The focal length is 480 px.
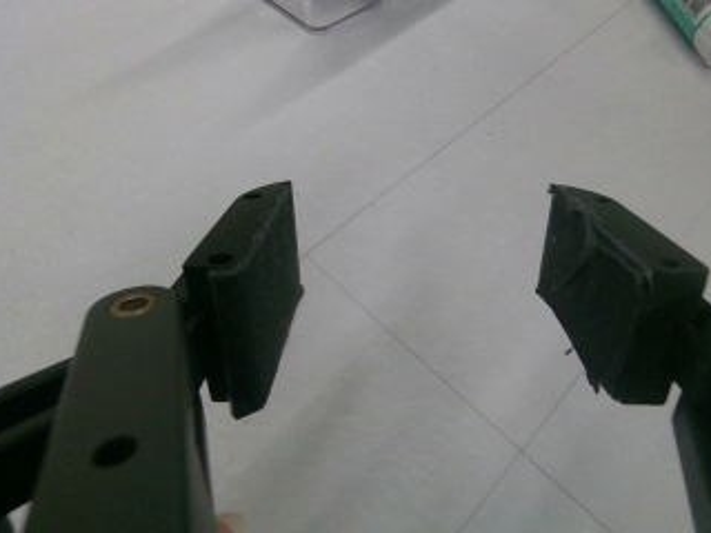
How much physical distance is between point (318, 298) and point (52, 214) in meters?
0.10

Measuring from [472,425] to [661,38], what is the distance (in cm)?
22.5

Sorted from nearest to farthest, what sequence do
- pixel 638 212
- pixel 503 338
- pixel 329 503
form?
pixel 329 503
pixel 503 338
pixel 638 212

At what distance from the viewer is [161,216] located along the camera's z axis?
0.581 ft

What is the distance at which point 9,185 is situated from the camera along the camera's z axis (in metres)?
0.18

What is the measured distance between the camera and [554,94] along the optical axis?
21.1 centimetres

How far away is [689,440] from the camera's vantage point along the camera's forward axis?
67 millimetres

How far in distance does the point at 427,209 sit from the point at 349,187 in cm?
3.1

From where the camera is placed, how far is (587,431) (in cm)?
13.6

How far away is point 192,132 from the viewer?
0.20m

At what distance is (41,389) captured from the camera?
7.5 centimetres

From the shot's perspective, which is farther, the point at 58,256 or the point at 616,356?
the point at 58,256

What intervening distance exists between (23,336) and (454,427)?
0.13 metres

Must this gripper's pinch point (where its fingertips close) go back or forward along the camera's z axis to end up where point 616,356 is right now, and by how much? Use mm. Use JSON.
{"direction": "back", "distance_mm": 27}

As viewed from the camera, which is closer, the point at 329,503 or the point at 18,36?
the point at 329,503

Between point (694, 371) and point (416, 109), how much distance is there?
0.16 metres

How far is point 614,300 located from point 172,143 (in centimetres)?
17.3

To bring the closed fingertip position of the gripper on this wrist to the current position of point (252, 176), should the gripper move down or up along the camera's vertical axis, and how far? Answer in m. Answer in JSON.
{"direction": "up", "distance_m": 0.030}

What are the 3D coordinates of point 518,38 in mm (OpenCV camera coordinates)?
(81, -113, 232)

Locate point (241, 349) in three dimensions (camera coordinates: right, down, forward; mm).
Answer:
(-20, 14, 85)

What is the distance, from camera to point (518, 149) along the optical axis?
19.4 cm

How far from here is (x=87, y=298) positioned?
161 mm

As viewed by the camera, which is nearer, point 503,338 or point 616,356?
point 616,356

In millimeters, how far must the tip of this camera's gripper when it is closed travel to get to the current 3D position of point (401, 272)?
58

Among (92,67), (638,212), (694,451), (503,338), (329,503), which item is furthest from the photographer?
(92,67)

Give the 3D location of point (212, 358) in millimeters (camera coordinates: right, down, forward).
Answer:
(-25, 16, 86)

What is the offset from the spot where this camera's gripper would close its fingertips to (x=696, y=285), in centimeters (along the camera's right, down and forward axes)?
(4.2, 0.8, -3.5)
